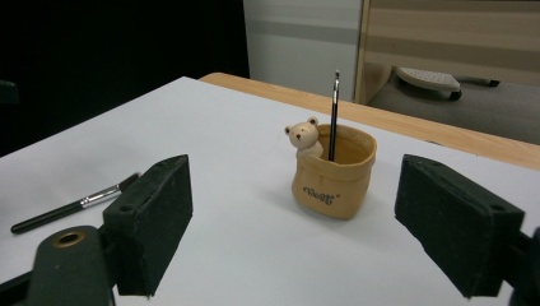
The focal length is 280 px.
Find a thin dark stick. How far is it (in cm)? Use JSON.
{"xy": [333, 130], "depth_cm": 29.5}
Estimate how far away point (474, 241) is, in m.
0.067
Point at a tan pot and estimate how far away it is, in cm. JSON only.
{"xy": [330, 182], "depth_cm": 26.3}
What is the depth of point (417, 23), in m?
1.243
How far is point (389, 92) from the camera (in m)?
1.851
